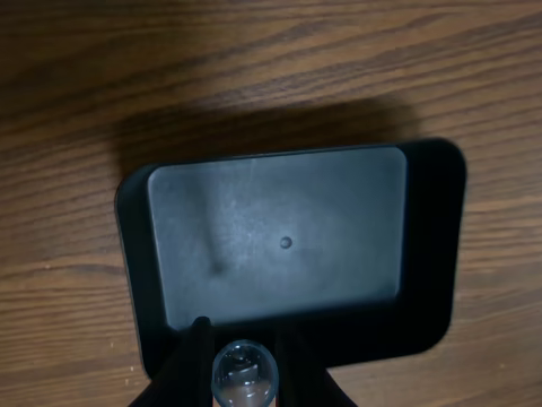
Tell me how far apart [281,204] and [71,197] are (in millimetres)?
125

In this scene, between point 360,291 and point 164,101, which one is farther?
point 360,291

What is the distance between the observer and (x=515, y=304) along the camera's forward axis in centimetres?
29.4

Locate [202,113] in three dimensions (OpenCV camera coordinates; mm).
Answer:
(-39, -51, 206)

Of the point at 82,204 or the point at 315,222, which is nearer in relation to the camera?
the point at 82,204

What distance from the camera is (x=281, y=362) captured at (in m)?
0.073

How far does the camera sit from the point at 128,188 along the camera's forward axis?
182 millimetres

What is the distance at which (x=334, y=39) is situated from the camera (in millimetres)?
213

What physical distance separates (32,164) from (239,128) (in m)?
0.119

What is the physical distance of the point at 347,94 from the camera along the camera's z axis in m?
0.222

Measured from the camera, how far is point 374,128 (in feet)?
0.762

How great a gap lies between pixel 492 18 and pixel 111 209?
0.257m

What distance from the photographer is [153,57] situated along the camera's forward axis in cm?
19.3

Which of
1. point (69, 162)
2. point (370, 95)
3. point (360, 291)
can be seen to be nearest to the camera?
point (69, 162)

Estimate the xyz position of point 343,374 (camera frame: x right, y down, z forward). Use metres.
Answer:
(0.054, 0.128, 0.277)

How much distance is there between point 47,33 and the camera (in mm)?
180

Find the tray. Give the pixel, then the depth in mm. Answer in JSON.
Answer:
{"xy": [433, 249], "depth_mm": 231}

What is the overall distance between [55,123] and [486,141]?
26.6 centimetres
